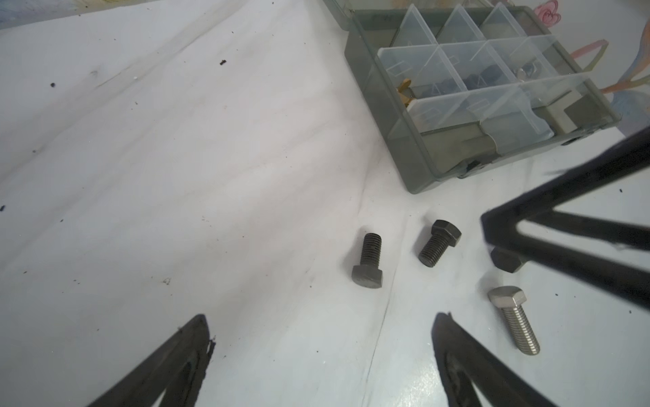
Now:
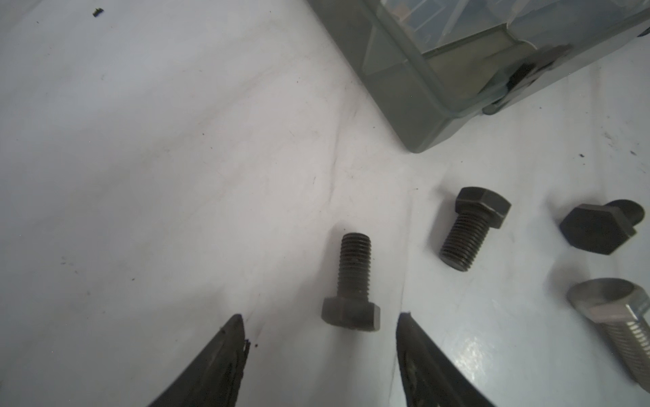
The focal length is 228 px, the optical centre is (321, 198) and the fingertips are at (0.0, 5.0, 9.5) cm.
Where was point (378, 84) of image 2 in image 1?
[395, 146]
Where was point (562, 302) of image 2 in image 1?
[484, 296]
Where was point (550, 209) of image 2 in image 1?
[487, 243]
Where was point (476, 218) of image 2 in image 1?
[442, 238]
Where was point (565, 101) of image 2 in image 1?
[508, 178]
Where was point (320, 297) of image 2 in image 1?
[350, 265]
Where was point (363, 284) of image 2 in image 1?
[376, 261]
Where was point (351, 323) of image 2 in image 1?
[370, 278]
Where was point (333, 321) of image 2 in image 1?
[358, 277]
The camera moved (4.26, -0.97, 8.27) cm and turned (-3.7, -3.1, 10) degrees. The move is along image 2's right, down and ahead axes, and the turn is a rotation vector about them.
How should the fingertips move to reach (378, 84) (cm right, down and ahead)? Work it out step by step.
In image 1: (395, 146)
Lens distortion: small
With the camera's turn undone = (395, 146) rotated by (3.7, 3.1, -10) degrees = (398, 115)
Disparity in y = 115 - 84 = 31 px
Pixels from centre = 115 - 198 = -83 px
Depth = (focal length · move down - pixels from centre · move ahead) / disparity = (228 · (-0.97) - (-83) · 8.27) / 31 = (-221.16 - (-686.41)) / 31 = 465.25 / 31 = 15.0 cm
Right of the camera ≈ 3.7 cm
Down from the camera ≈ -7.0 cm
Offset = (right, down, depth) - fingertips = (3.7, -7.0, 15.0) - (0.0, 5.0, 9.5) = (3.7, -12.0, 5.5) cm
Between the fingers? no
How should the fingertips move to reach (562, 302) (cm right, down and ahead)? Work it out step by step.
In image 1: (484, 296)
Lens distortion: small, but non-square pixels can throw off triangulation
Depth by eye ≈ 12.4 cm
Right of the camera ≈ 13.1 cm
Down from the camera ≈ 5.3 cm
Offset = (right, down, depth) - fingertips = (13.1, 5.3, 12.4) - (0.0, 5.0, 9.5) = (13.1, 0.3, 2.9) cm
Between the fingers? no
